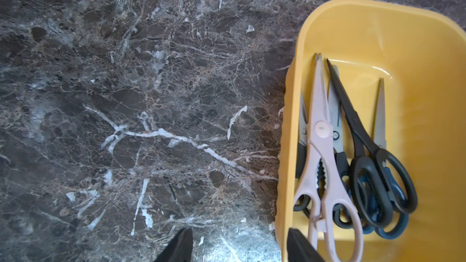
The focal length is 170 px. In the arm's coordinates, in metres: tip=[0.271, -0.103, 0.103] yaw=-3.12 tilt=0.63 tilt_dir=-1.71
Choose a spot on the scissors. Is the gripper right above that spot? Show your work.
Scissors: pixel (319, 126)
Where the gripper would land: (230, 203)
Error right in the image: about 0.088 m
Error up in the image: about 0.074 m
Image right, in the arm's axes = (cos(yaw), sin(yaw)) = (cos(-3.12), sin(-3.12)) = (-1.000, -0.022)
Image up, in the arm's axes = (-sin(yaw), cos(yaw)) = (0.022, -1.000)
Move = error right * image right + error up * image up = 0.088 * (-1.000, -0.022) + 0.074 * (0.022, -1.000) = (-0.086, -0.076) m
Target = tip + move = (0.271, -0.103) + (-0.086, -0.076) = (0.185, -0.179) m
Distance to move = sqrt((-0.086)^2 + (-0.076)^2) = 0.115 m
Lined up (within 0.02 m)? 0.115 >= 0.02, so no
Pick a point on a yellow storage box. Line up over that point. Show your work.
Yellow storage box: pixel (400, 44)
Where the gripper would land: (230, 203)
Error right in the image: about 0.168 m
Error up in the image: about 0.151 m
Image right, in the arm's axes = (cos(yaw), sin(yaw)) = (cos(-3.12), sin(-3.12)) = (-1.000, -0.022)
Image up, in the arm's axes = (-sin(yaw), cos(yaw)) = (0.022, -1.000)
Move = error right * image right + error up * image up = 0.168 * (-1.000, -0.022) + 0.151 * (0.022, -1.000) = (-0.165, -0.155) m
Target = tip + move = (0.271, -0.103) + (-0.165, -0.155) = (0.106, -0.258) m
Distance to move = sqrt((-0.165)^2 + (-0.155)^2) = 0.226 m
Lined up to begin with (within 0.02 m)? 0.226 >= 0.02, so no
